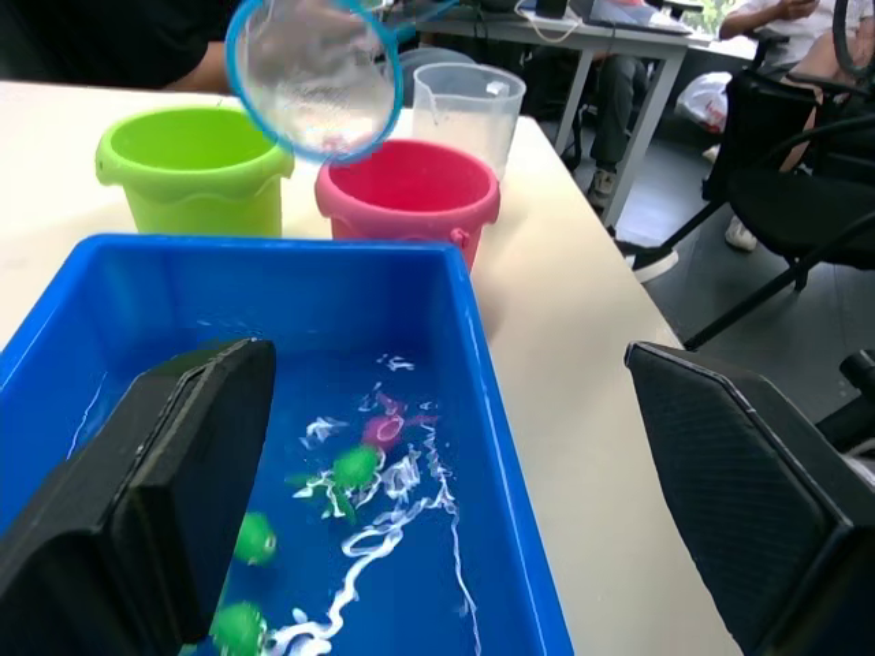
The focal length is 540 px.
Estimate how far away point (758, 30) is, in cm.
168.3
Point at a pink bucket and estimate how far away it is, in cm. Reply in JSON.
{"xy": [417, 190], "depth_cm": 36.9}
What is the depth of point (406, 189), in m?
0.368
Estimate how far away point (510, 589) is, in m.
0.157
